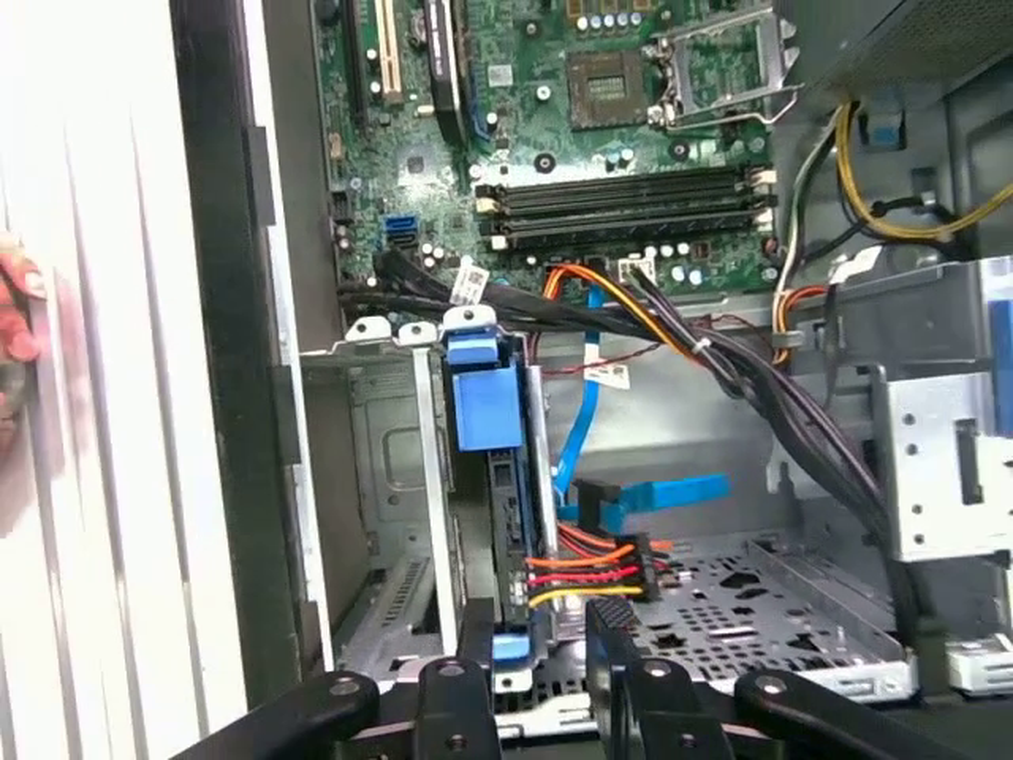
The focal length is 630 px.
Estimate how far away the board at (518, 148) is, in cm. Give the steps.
Real size: about 24.1 cm
Endpoints: (330, 148), (768, 148)
Apparent size = 768 - 330 = 438 px
Distance = focal length * real size / apparent size = 630 * 24.1 / 438 = 34.7 cm
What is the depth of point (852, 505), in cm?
24.0
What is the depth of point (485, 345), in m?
0.205
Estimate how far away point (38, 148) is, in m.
0.368
